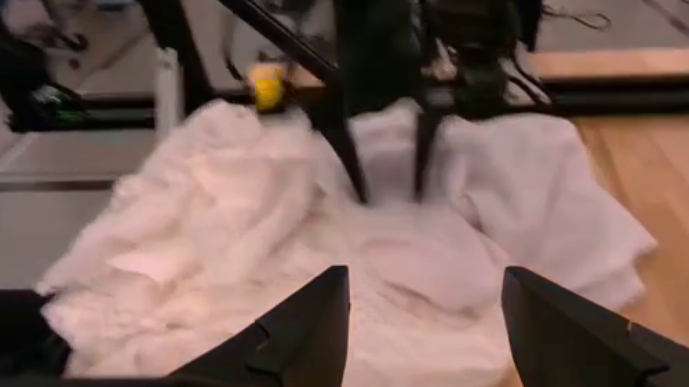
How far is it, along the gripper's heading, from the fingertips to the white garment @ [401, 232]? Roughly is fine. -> 22 centimetres
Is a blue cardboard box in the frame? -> no
